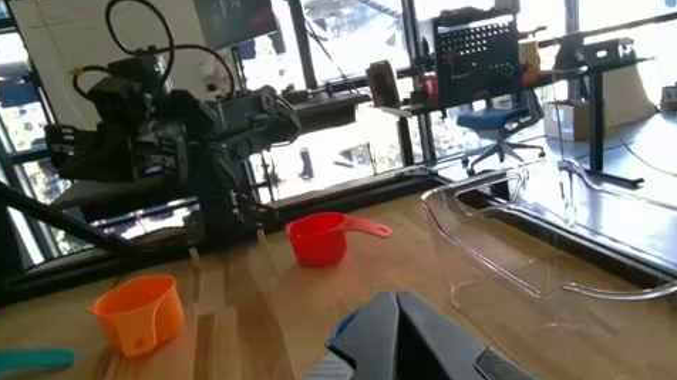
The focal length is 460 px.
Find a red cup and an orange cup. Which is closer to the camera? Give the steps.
Red cup: at (316, 231), depth ~ 64.2 cm
Orange cup: at (137, 309), depth ~ 45.7 cm
Compare the depths: 45.7 < 64.2
Answer: orange cup
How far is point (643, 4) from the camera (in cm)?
383.8
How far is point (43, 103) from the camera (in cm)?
303.8
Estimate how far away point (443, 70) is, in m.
2.331
